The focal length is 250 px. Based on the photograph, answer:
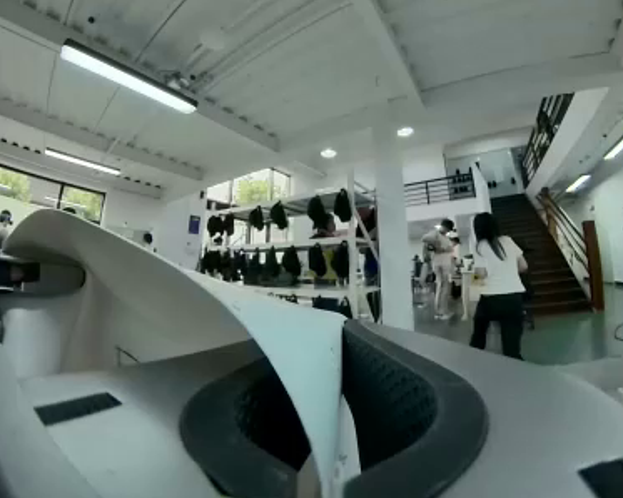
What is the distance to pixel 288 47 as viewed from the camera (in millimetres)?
1584

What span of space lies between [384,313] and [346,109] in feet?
6.833

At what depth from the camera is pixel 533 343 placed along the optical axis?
6.505ft

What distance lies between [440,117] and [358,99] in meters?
0.849

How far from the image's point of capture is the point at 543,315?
8.959ft

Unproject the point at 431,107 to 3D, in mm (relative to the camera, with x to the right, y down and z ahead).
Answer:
(1115, -1302, 1943)

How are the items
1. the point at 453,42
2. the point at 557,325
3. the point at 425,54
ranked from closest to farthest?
the point at 453,42, the point at 425,54, the point at 557,325

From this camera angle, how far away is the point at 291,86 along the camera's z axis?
2.061m

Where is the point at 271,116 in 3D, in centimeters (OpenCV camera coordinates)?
(-48.7, -145.7, 257.8)

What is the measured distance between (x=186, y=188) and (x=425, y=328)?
4820 millimetres

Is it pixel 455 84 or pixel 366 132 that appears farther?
pixel 366 132

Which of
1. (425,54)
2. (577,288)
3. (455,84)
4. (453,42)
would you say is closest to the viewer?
(453,42)

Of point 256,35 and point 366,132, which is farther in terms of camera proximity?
point 366,132

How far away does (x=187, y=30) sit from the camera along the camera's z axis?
1388mm

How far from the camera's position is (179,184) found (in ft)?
15.793

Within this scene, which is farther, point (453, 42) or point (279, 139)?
point (279, 139)

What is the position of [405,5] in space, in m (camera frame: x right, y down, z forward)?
(0.566, -1.561, 1.091)

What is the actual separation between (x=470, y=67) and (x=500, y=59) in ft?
0.917

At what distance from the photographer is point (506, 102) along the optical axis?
1.603m

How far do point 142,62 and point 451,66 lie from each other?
8.980ft

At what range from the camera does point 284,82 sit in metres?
2.015

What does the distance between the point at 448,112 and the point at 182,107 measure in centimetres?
239.6

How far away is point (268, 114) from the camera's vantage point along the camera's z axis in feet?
8.345
